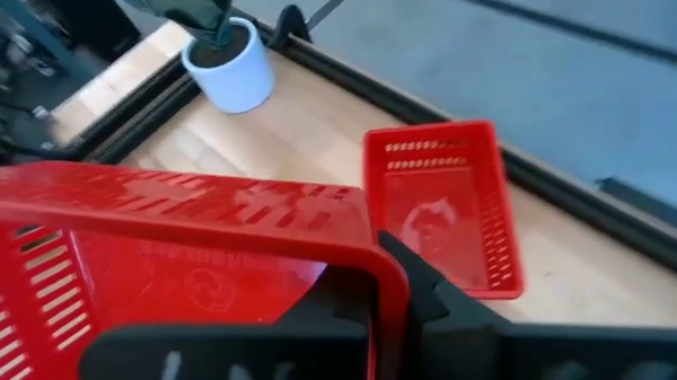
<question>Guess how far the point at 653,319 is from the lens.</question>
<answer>28.6 cm</answer>
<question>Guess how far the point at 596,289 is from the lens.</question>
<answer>30.3 cm</answer>
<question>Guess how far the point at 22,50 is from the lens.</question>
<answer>203.8 cm</answer>
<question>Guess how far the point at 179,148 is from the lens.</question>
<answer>47.6 cm</answer>
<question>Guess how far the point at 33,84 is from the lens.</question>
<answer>189.5 cm</answer>
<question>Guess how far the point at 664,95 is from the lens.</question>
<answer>122.1 cm</answer>
